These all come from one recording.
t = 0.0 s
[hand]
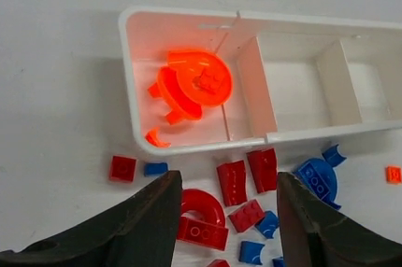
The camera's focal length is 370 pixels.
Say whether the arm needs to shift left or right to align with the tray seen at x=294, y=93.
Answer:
right
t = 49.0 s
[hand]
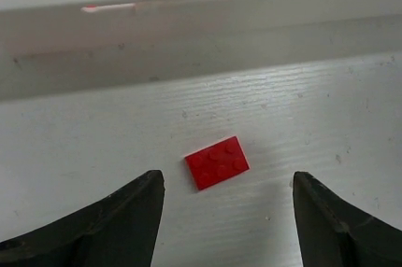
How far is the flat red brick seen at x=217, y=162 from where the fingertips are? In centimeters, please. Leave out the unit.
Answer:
1.1
